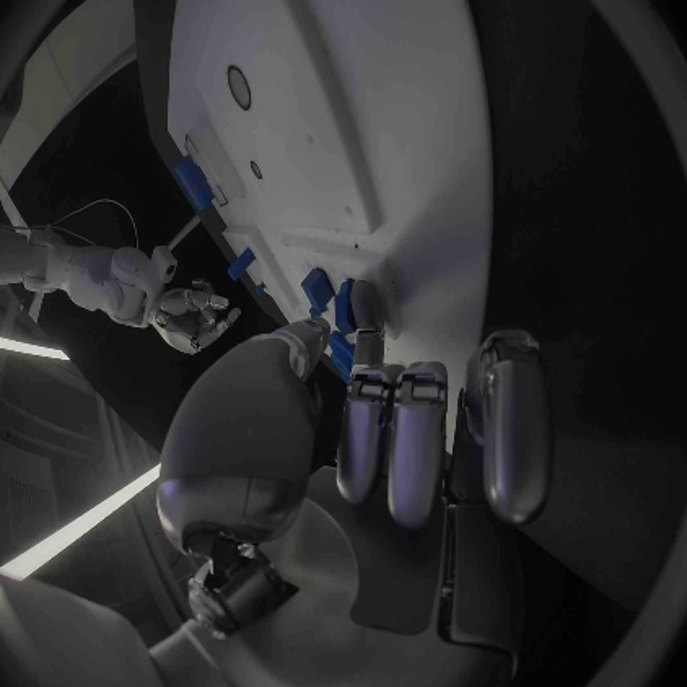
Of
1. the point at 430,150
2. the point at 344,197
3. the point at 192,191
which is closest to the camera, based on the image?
the point at 430,150

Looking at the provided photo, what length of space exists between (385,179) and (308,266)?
0.103 meters

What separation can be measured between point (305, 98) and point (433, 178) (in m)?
0.056

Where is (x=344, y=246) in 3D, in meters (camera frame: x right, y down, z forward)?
(0.001, -0.049, 0.135)

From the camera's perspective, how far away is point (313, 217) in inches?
4.94

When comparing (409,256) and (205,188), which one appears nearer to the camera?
(409,256)

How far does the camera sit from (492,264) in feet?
0.250

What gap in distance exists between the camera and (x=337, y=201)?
99 mm

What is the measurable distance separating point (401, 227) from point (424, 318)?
49 mm

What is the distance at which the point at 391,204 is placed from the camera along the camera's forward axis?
9.1 centimetres

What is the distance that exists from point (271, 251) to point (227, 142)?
0.390 ft

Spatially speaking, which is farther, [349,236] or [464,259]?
[349,236]

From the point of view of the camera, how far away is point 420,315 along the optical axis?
5.02 inches

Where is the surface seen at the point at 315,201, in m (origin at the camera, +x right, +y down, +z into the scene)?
(-0.015, -0.063, 0.113)

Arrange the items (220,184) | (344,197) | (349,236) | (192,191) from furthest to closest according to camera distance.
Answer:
(192,191), (220,184), (349,236), (344,197)

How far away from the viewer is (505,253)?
71mm

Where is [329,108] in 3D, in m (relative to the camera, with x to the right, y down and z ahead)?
(-0.004, -0.070, 0.065)

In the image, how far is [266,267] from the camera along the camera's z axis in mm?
265

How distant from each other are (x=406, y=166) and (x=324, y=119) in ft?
0.114

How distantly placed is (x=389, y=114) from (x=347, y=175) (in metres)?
0.027

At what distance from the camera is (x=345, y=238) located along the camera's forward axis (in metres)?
0.130

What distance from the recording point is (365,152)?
8.0 cm

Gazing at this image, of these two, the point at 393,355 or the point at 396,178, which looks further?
the point at 393,355
